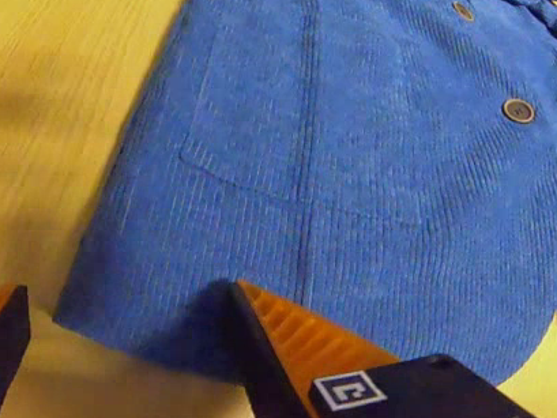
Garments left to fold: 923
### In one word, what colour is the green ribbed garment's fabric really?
Blue

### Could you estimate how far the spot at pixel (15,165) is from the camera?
Around 15.5 centimeters.

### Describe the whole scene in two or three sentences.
A blue garment that looks like corduroy is spread out on a yellowish wooden surface. It has a stitched pocket outline, a vertical seam and round buttons. Black and orange gripper fingers reach in from the lower edge and the left side, and one carries a black and white square marker.

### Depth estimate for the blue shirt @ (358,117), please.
Around 21.2 centimeters.

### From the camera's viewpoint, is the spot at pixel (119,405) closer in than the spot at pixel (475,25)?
Yes.

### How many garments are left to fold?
There are 923 garments left to fold.

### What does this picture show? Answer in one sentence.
A ribbed blue garment with round buttons lies on a wooden surface, with parts of a black and orange gripper in front of it.

